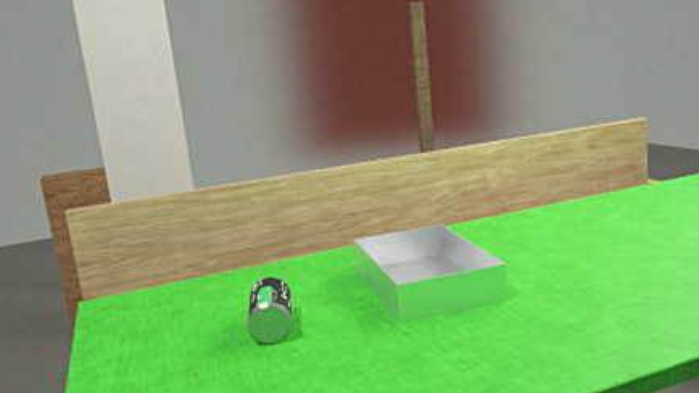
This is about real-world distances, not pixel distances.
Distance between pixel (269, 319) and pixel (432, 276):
341 millimeters
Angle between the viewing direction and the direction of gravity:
77 deg
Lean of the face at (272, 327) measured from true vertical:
0 deg
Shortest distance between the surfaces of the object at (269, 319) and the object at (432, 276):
144 millimeters
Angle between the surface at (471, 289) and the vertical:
0 deg
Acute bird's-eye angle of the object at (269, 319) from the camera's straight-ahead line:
5 deg
